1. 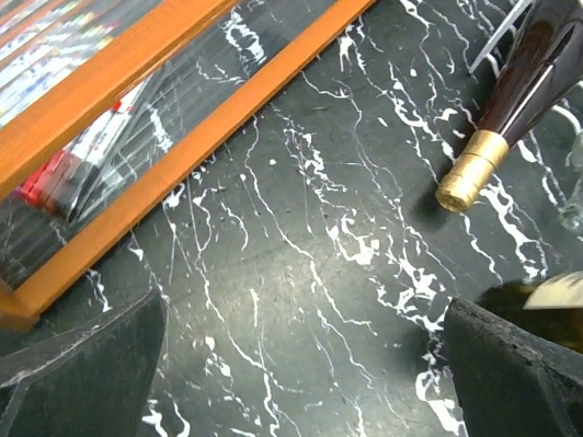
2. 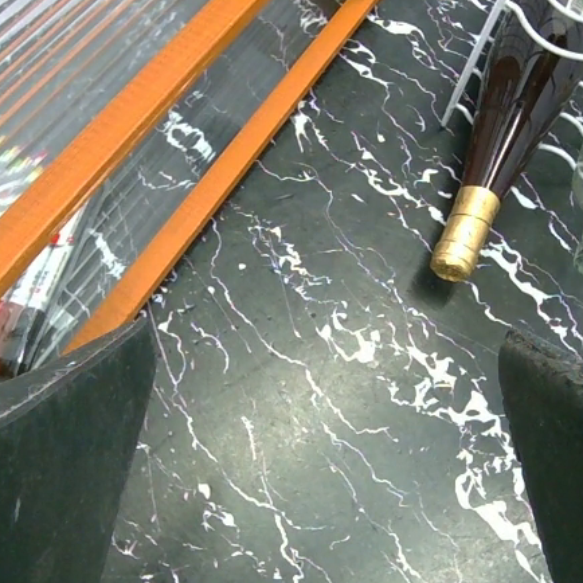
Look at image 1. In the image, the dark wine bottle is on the right.
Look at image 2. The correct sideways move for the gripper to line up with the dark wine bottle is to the right.
